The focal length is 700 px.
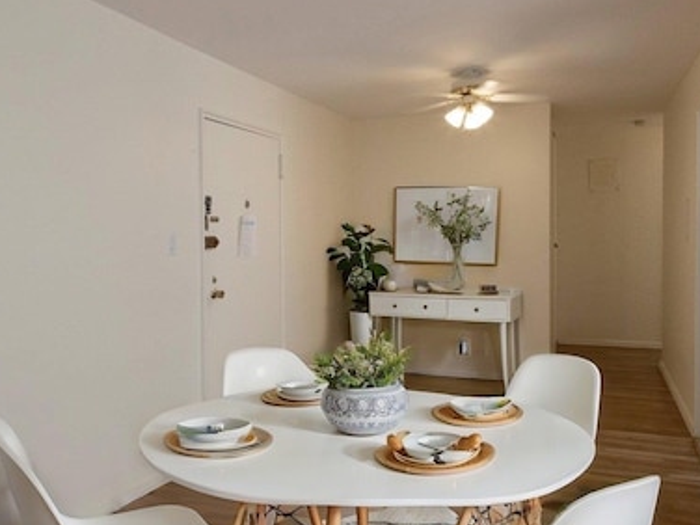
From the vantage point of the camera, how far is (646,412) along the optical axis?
4.75 metres

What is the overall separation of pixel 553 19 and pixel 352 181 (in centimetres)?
293

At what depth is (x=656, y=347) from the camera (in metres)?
7.27

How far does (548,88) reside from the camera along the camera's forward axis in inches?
193

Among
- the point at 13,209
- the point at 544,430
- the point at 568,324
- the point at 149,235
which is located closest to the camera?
the point at 544,430

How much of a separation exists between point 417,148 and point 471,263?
1.07m

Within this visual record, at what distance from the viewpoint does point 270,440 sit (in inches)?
70.3

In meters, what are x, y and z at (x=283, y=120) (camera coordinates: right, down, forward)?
(-0.46, -0.97, 4.82)

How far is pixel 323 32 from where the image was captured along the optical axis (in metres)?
3.52

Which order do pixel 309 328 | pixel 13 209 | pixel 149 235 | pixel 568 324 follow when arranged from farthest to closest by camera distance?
pixel 568 324 → pixel 309 328 → pixel 149 235 → pixel 13 209

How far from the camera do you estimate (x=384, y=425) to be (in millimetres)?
1827

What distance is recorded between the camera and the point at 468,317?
5.22 m

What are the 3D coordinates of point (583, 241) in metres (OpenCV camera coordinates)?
(2.49, -0.22, 7.53)

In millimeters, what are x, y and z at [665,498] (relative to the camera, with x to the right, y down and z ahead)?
(1461, 1093, 3232)

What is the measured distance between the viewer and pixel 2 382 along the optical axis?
8.45ft

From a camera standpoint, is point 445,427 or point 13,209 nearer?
point 445,427

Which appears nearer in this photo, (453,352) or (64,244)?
(64,244)

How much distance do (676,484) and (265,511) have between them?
7.28 ft

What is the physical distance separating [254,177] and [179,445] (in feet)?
9.34

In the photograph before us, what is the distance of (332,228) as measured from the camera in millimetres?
5702

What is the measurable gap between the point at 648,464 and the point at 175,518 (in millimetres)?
2757

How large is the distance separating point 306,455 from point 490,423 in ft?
1.84

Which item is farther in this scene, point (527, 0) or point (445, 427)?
point (527, 0)
